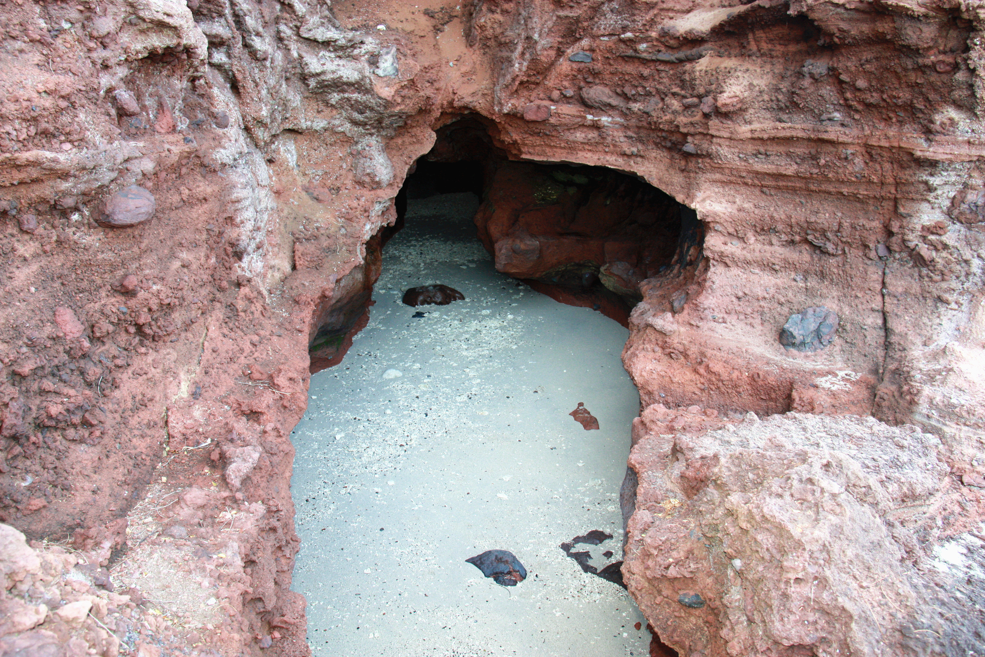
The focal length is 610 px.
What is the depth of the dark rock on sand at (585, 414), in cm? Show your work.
Opposite edges: (576, 408), (598, 429)
Physical span: about 21.7 cm
Span in pixels = sqrt((598 - 576)^2 + (429 - 408)^2) = 30 px
Depth = focal length * physical span / span in pixels = 610 * 21.7 / 30 = 441.2 cm
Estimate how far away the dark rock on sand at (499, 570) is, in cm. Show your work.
Opposite edges: (465, 560), (526, 576)
Physical span: about 33.9 cm
Span in pixels = sqrt((526 - 465)^2 + (576 - 560)^2) = 63 px
Depth = focal length * physical span / span in pixels = 610 * 33.9 / 63 = 328.2 cm
